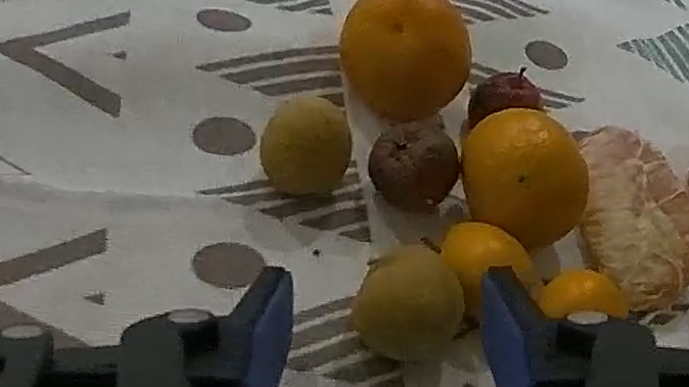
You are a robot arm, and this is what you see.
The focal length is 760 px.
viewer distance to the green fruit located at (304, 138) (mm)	202
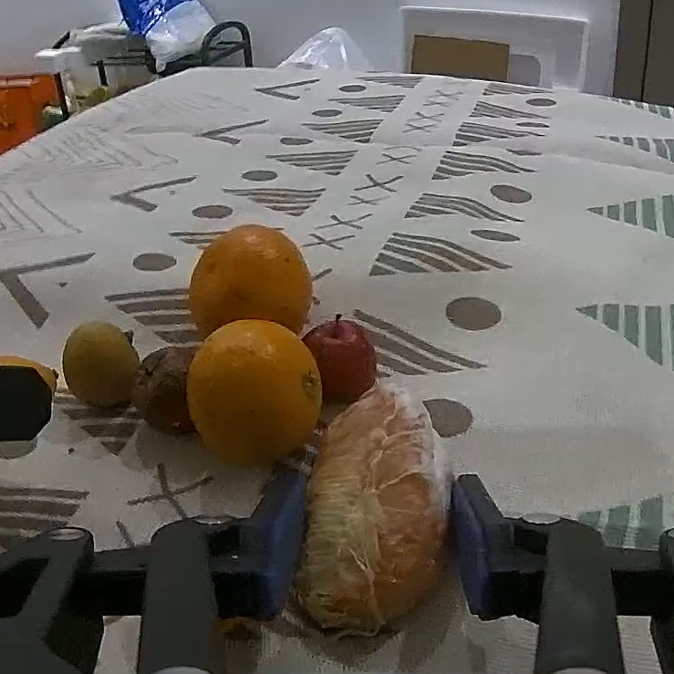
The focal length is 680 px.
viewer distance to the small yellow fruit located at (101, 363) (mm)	200
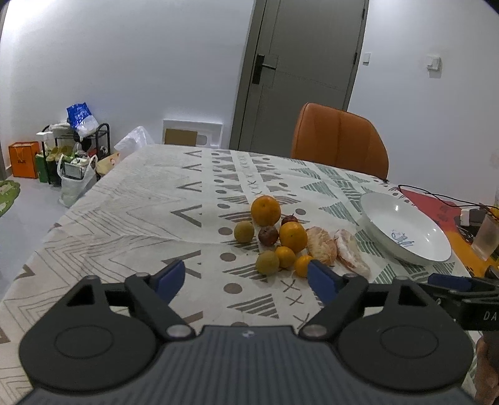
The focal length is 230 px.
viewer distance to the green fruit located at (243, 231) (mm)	283
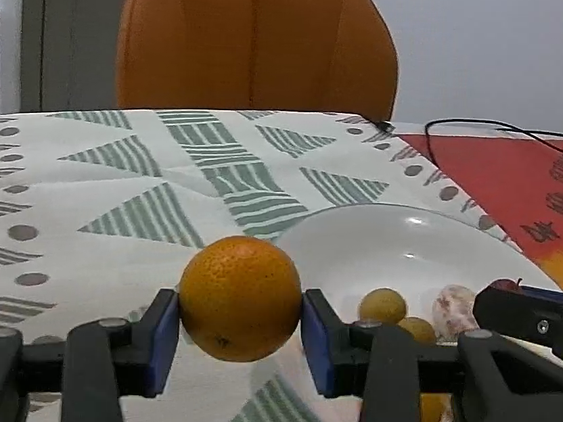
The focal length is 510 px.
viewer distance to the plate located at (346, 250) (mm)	302
